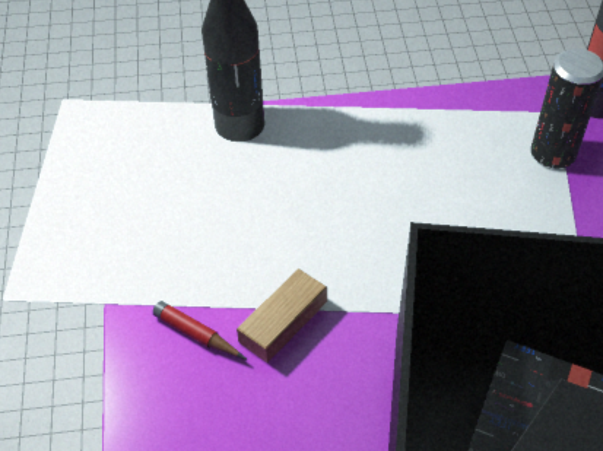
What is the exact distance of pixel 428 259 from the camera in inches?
30.26

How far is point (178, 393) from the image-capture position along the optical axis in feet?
2.736

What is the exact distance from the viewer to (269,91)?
219.2 cm

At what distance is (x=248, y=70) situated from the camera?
97.0cm

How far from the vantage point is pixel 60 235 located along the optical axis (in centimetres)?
95.9

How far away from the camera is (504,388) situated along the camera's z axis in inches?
29.11
